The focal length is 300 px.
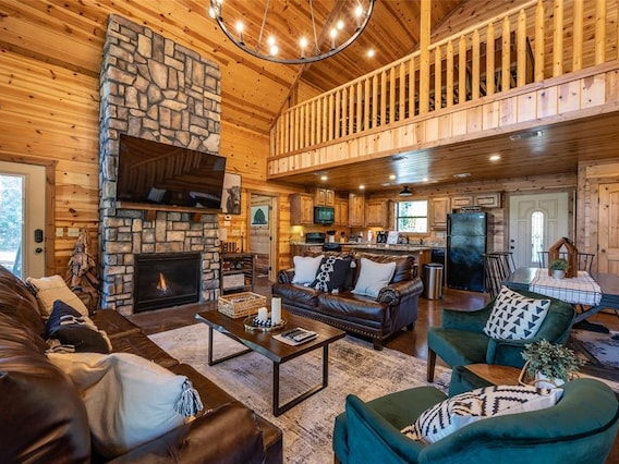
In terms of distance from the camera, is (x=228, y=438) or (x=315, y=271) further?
(x=315, y=271)

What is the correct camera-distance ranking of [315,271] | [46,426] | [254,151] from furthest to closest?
[254,151]
[315,271]
[46,426]

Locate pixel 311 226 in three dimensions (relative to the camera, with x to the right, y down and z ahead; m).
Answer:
(0.02, -0.16, 7.80)

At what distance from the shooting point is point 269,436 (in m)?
1.10

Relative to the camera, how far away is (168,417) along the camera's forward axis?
0.88 meters

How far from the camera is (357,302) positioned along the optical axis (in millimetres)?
3278

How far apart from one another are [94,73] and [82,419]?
5118 millimetres

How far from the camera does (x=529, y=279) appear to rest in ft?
10.5

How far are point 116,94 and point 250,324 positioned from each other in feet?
12.2

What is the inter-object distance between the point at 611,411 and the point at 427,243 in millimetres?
7025

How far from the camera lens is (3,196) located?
11.6 feet

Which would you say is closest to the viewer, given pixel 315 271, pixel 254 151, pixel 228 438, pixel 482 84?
pixel 228 438

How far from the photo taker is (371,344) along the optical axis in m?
3.27

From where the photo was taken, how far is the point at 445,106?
4392 mm

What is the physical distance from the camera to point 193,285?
4831 millimetres

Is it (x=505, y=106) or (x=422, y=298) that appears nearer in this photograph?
(x=505, y=106)

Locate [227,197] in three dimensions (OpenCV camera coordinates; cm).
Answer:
(-161, -67, 569)

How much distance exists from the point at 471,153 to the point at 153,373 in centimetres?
487

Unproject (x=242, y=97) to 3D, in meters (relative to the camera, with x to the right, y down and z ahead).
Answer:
(-1.31, -2.61, 5.70)

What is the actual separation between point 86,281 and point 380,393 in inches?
162

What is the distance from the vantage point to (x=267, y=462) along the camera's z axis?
1.07 meters

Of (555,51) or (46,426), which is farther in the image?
(555,51)

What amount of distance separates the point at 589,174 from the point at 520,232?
1842 mm
